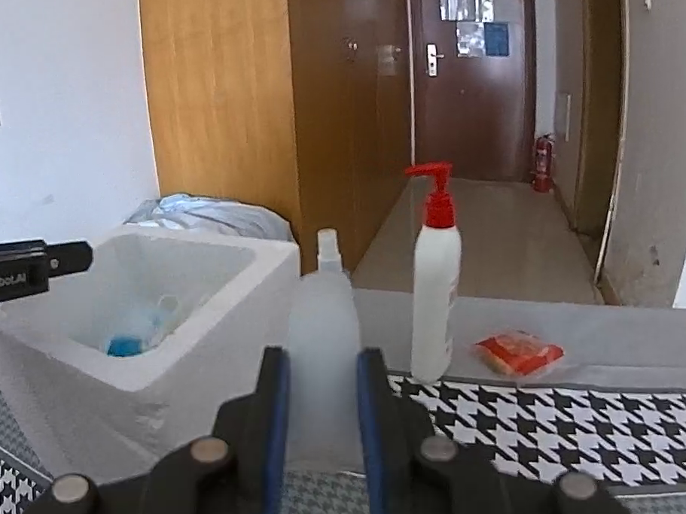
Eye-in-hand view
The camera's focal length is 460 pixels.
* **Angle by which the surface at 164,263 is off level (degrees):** 84°
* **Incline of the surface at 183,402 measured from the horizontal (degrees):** 88°
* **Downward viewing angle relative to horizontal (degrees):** 24°
